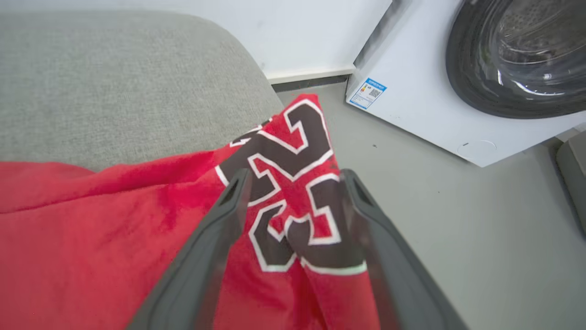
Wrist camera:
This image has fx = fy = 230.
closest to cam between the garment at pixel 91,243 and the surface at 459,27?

garment at pixel 91,243

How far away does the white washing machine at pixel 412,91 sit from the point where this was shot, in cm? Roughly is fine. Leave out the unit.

70

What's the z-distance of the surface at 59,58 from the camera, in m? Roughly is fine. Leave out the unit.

0.17

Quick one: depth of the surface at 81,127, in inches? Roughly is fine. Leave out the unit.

6

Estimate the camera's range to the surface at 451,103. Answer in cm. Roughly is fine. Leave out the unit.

69

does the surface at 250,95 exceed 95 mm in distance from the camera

yes

